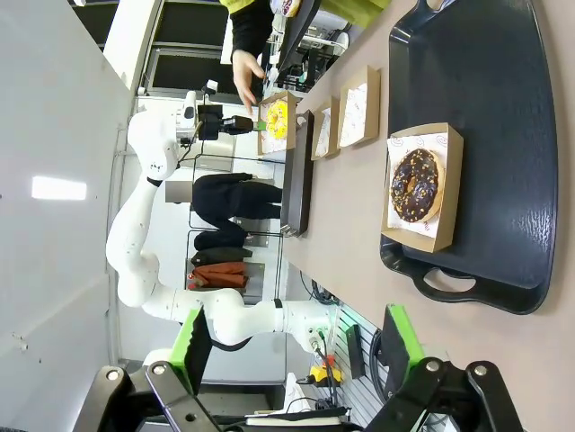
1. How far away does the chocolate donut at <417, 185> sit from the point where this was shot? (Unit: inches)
14.9 in.
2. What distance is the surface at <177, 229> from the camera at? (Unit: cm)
426.0 cm.
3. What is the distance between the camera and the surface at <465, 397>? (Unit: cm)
8.2 cm.
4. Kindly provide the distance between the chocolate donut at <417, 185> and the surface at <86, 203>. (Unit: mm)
3518 mm.
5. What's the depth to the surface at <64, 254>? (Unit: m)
2.526 m.
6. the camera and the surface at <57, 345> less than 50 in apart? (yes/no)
No.
